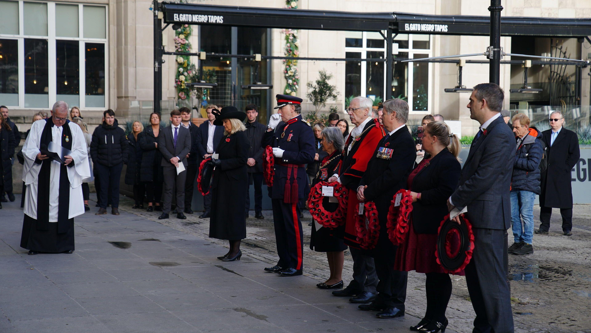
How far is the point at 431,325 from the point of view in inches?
183

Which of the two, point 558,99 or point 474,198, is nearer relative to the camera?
point 474,198

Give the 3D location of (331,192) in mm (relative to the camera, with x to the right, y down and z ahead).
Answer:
(348, 249, 5668)

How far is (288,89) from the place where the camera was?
19.3 m

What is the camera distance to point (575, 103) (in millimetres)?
19828

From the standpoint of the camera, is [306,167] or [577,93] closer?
[306,167]

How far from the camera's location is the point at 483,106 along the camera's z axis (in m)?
4.38

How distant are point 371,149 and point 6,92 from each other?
16.5 meters

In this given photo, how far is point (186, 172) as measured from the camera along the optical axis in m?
11.5

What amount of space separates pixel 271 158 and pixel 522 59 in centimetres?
1787

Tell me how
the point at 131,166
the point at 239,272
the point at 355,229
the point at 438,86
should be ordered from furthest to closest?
the point at 438,86
the point at 131,166
the point at 239,272
the point at 355,229

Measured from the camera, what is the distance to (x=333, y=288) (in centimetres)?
612

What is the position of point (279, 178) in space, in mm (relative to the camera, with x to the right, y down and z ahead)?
(-189, 141, 6773)

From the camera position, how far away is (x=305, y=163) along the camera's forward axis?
669cm

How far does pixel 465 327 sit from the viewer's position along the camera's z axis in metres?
4.94

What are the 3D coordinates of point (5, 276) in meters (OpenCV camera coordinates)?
(-3.15, 1.19, 6.36)

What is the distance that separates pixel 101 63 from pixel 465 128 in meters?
11.8

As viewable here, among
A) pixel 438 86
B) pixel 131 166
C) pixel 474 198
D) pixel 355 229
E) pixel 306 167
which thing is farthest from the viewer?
pixel 438 86

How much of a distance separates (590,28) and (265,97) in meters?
9.09

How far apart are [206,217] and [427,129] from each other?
23.4 feet

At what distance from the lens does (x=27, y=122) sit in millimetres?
17609

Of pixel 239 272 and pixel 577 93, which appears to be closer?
pixel 239 272

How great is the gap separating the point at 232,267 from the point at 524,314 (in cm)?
333
